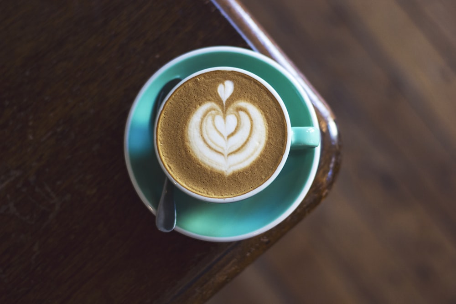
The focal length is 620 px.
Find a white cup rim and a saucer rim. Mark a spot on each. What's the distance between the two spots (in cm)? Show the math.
White cup rim: pixel (268, 179), depth ~ 43.5 cm
Saucer rim: pixel (300, 92), depth ~ 46.0 cm
Gap across the image ~ 6.9 cm
Depth gap = 46.0 - 43.5 = 2.5 cm
Total distance = sqrt(gap across the image**2 + depth gap**2) = sqrt(6.9**2 + 2.5**2) = 7.3 cm
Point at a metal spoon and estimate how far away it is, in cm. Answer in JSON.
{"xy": [168, 190], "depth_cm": 45.2}
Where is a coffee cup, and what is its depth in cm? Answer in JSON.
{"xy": [226, 135], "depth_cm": 44.3}
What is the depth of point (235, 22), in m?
0.486
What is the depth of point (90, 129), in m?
0.485
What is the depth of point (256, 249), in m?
0.487
